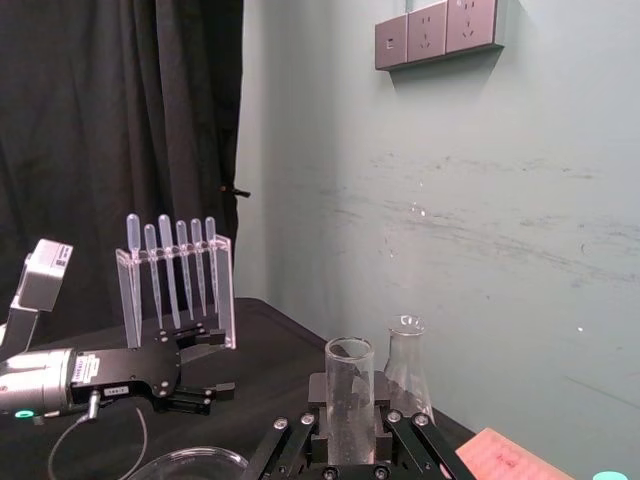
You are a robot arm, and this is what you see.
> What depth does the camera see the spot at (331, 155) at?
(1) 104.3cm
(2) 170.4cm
1
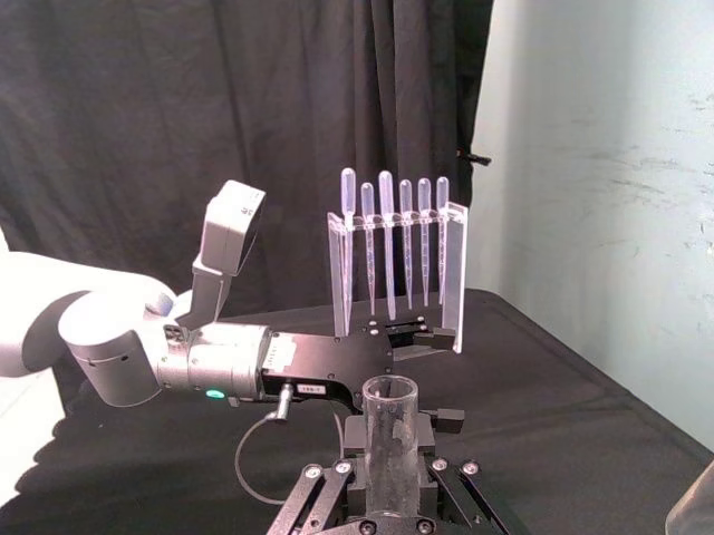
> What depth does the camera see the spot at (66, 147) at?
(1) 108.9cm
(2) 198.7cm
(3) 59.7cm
1
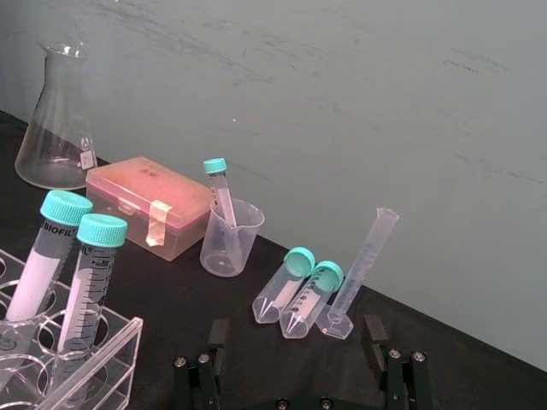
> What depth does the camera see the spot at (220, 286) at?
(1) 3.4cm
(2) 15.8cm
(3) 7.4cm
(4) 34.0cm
4
